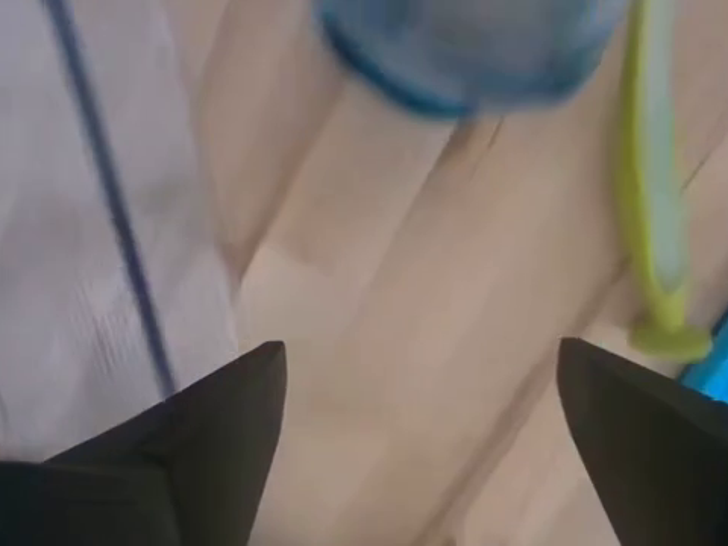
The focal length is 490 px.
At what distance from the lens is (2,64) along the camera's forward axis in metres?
0.181

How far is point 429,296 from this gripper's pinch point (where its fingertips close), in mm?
99

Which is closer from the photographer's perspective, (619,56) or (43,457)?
(619,56)

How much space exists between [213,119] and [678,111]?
175mm

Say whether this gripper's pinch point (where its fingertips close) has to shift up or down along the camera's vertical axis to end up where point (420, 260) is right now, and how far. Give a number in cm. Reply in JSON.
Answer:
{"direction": "up", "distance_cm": 2.4}

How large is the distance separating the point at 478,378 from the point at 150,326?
14.4 cm

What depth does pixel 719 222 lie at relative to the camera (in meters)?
0.193

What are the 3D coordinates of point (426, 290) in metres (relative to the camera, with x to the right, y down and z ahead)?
(0.027, 0.007, 0.205)

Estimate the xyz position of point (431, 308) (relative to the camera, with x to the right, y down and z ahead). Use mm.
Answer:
(29, 15, 208)

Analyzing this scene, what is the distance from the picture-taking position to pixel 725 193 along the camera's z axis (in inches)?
7.46

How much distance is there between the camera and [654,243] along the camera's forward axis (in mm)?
176

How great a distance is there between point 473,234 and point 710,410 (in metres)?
0.133

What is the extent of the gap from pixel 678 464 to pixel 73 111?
0.212 meters

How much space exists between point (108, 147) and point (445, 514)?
223 mm

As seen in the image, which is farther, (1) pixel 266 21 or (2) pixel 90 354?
(2) pixel 90 354

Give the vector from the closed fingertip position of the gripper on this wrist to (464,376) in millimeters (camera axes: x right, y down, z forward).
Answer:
(31, 27, 108)

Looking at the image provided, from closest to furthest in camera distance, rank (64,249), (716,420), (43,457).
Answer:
(716,420) → (64,249) → (43,457)

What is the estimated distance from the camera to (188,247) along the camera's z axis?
201 millimetres

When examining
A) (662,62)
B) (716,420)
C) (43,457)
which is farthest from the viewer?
(43,457)

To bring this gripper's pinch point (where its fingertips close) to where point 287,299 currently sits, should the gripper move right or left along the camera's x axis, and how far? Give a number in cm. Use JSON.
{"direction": "left", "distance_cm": 4.6}

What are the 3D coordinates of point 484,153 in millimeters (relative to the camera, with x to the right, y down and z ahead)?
(47, -46, 188)

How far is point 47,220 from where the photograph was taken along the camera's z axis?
19.9 centimetres

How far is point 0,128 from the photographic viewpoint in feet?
0.617

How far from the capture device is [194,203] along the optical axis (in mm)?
196

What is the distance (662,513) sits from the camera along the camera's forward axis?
0.072m

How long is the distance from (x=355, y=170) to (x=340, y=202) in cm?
1.4

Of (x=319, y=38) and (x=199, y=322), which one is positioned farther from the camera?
(x=199, y=322)
